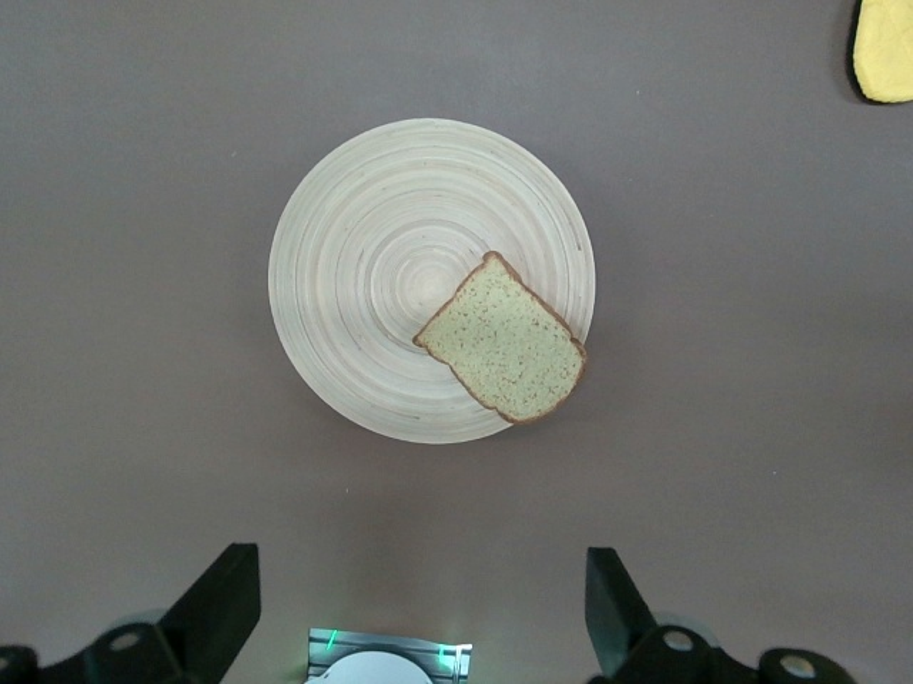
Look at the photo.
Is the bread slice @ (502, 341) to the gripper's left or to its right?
right

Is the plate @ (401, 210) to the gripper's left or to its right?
left

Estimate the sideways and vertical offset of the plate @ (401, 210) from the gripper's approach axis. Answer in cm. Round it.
5 cm left / 16 cm up

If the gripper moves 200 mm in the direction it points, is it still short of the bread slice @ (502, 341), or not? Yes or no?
yes

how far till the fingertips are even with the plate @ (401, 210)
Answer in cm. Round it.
36 cm

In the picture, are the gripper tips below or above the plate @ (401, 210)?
below

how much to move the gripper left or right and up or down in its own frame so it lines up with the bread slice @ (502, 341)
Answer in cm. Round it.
5 cm right / 4 cm up

